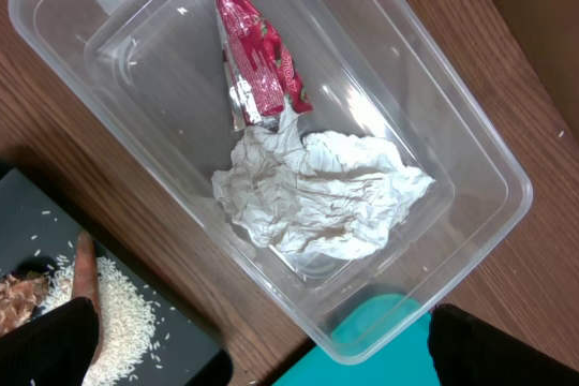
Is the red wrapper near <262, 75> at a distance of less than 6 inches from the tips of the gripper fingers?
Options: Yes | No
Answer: No
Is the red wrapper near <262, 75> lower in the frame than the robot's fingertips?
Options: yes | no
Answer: no
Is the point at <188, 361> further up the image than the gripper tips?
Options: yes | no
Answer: no
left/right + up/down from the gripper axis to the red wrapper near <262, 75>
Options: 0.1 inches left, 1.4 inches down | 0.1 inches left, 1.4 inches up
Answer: 0.1 inches left, 1.4 inches up
